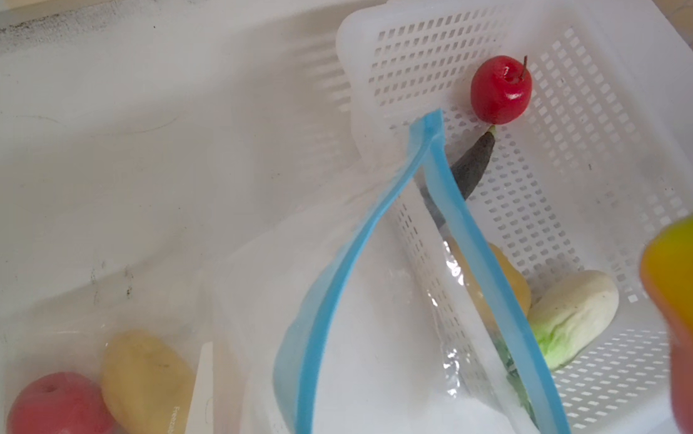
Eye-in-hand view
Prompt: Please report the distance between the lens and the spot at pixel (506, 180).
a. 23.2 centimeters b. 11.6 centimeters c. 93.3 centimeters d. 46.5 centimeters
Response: d

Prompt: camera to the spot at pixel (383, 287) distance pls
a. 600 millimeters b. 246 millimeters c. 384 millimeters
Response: c

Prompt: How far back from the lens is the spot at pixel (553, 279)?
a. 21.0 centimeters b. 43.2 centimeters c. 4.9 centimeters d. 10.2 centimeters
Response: b

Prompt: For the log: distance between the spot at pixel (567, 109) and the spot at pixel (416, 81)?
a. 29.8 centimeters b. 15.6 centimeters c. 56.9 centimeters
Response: b

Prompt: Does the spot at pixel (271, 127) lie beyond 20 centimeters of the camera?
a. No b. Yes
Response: b

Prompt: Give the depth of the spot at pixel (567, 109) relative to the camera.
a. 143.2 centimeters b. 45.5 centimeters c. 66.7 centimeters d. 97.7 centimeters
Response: b

